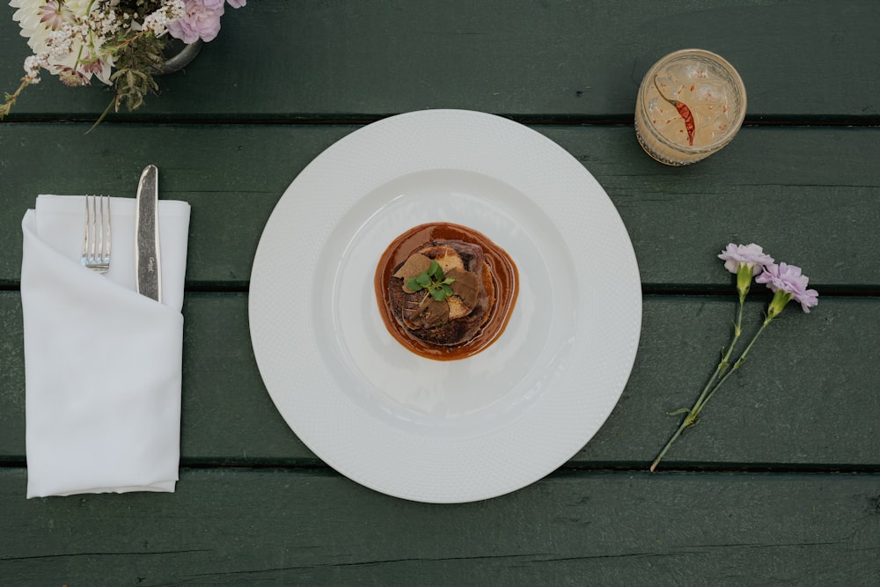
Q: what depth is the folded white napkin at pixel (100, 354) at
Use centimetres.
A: 63
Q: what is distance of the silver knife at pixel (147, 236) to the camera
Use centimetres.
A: 64
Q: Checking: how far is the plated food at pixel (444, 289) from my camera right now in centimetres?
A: 62
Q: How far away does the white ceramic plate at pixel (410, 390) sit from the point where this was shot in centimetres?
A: 65
